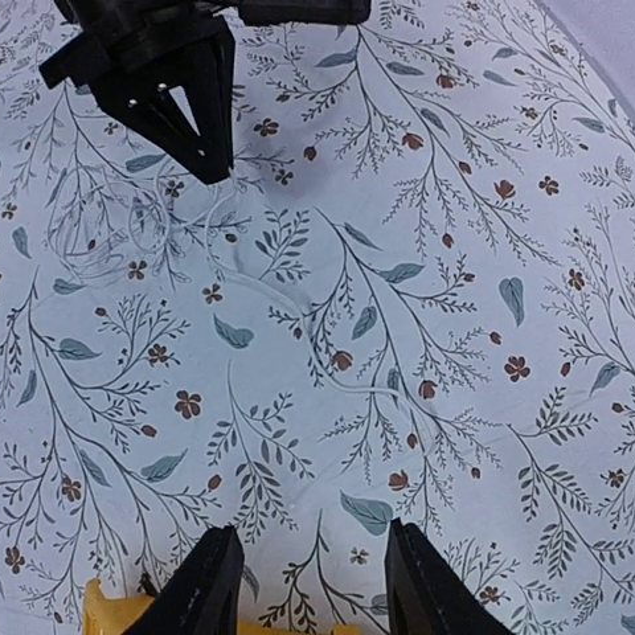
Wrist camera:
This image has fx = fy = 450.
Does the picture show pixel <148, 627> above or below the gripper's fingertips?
below
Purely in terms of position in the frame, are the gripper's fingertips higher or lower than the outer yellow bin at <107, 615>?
higher
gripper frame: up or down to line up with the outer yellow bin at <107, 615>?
down
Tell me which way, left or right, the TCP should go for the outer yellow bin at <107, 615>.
left
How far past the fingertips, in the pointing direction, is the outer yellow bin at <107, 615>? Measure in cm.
about 3.1 centimeters
